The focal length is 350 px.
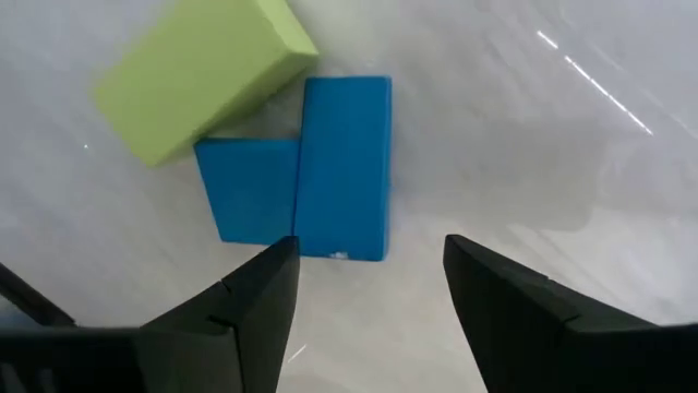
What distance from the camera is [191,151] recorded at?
0.12m

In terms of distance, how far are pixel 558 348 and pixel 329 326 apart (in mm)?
107

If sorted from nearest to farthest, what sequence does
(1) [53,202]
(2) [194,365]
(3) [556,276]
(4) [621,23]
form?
1. (2) [194,365]
2. (4) [621,23]
3. (3) [556,276]
4. (1) [53,202]

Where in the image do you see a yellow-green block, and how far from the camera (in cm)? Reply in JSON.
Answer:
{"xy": [202, 86], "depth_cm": 9.9}

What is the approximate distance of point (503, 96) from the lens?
112 mm

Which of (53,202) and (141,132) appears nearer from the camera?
(141,132)

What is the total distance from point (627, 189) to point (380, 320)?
10.0 cm

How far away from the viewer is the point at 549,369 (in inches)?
2.47

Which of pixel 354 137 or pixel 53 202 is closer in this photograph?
pixel 354 137

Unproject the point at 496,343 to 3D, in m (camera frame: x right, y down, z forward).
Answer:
(0.034, 0.033, 0.079)

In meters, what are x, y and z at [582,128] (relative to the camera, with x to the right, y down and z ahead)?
(0.075, -0.021, 0.111)

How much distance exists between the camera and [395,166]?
12.6cm

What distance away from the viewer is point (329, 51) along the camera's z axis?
0.386ft

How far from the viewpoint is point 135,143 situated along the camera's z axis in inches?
4.24

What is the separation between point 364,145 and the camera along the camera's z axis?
11.1 cm

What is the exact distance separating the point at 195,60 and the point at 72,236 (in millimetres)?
127

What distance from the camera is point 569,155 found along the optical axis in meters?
0.11

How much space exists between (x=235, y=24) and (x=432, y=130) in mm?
68
